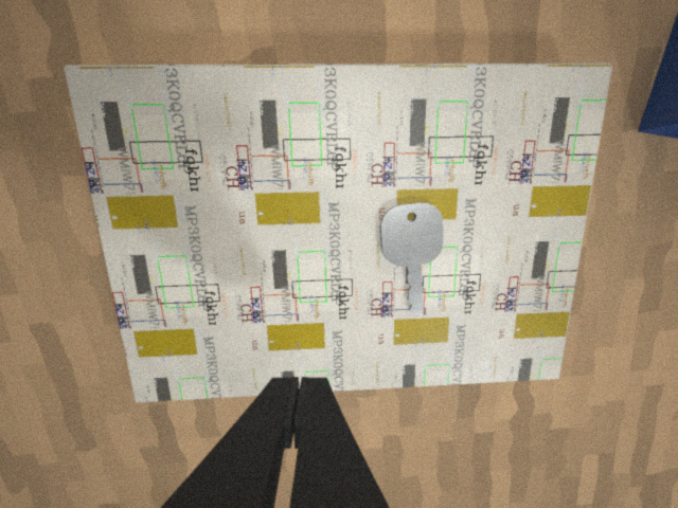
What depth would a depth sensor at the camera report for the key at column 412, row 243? 11.5 cm
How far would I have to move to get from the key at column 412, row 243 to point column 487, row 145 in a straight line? 5.0 cm
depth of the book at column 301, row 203 11.2 cm
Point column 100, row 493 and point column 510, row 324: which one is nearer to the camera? point column 510, row 324
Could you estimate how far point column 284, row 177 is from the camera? 10.9 cm
